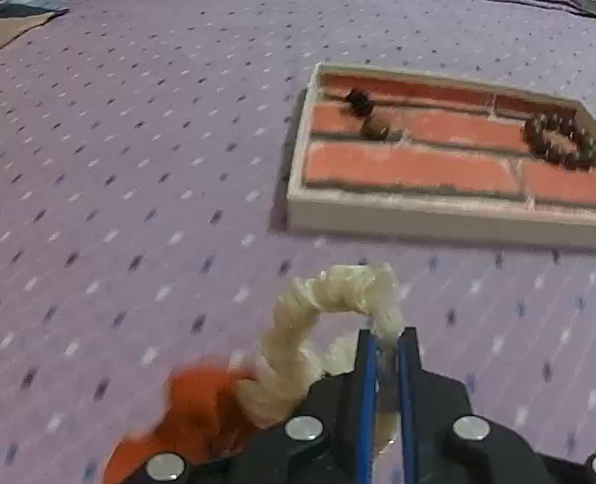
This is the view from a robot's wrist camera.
Work out how far the point at x=486, y=137 is from the camera's viewpoint.
(A) 181.8 cm
(B) 113.6 cm
(C) 44.3 cm
(D) 70.9 cm
Answer: C
Tell me the distance from the camera to the point at x=364, y=389.
(A) 4.2 cm
(B) 9.2 cm
(C) 20.0 cm
Answer: B
From this vantage point, how far off is the point at x=231, y=339?
(A) 41.6 cm
(B) 27.0 cm
Answer: B
Find the depth of the point at x=69, y=451.
(A) 20.9 cm
(B) 31.9 cm
Answer: A
I need to know: is the point at x=39, y=16 over 200 cm from the camera?
(A) No
(B) Yes
Answer: A
Where along the depth axis is the point at x=413, y=448, counting from the camera?
(A) 7.1 cm
(B) 11.9 cm
Answer: A
How far away does the point at x=471, y=320 sit from the point where this was shot?
(A) 27.8 cm
(B) 14.5 cm
Answer: A
